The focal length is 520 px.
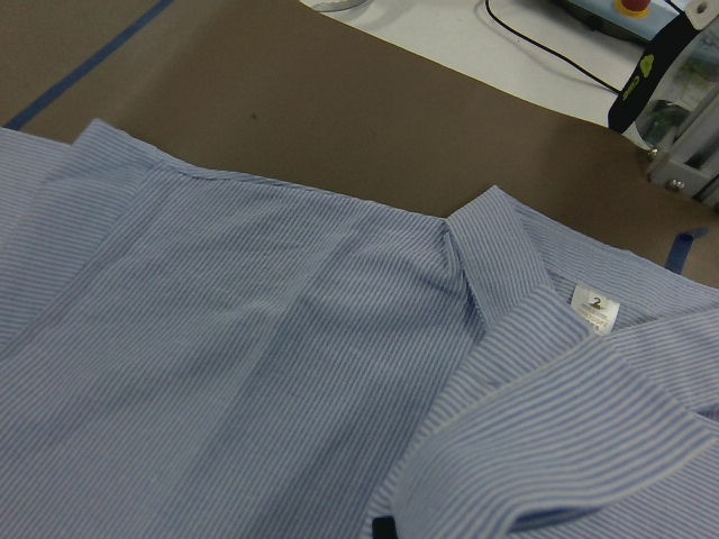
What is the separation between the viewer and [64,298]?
0.266m

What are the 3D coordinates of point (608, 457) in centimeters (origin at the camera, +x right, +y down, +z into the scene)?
(8.5, 6.6, 17.9)

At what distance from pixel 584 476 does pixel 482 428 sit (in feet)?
0.119

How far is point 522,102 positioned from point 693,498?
0.861 feet

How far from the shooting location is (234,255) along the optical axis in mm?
290

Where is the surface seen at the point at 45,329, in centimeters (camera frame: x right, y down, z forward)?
(-15.7, 3.1, 25.8)

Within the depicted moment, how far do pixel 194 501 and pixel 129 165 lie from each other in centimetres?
18.6

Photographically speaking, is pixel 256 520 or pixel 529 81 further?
pixel 529 81

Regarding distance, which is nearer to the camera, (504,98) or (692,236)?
(692,236)

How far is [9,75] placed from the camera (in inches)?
13.54

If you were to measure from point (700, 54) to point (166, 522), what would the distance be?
0.379m

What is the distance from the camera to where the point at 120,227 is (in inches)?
11.37

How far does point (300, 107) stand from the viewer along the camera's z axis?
352 mm

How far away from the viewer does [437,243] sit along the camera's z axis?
0.998 feet

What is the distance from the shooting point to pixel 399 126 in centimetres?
35.0

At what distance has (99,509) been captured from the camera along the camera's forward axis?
0.733 ft

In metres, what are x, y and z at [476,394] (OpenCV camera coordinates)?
(0.045, 0.049, 0.202)

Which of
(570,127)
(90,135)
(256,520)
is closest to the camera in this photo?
(256,520)

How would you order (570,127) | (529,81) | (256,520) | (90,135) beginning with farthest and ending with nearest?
1. (529,81)
2. (570,127)
3. (90,135)
4. (256,520)

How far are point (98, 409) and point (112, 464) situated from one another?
0.088ft

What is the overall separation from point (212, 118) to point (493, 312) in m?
0.217

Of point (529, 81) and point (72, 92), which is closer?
point (72, 92)

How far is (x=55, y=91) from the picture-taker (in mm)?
341
